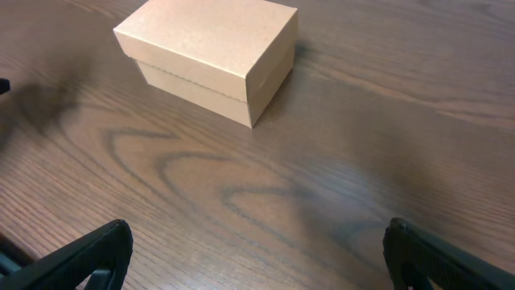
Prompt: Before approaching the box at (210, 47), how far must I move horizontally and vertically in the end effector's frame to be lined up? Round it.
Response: Shift 2 inches to the left and 2 inches up.

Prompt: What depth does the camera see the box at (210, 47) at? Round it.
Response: It's 12 inches away.

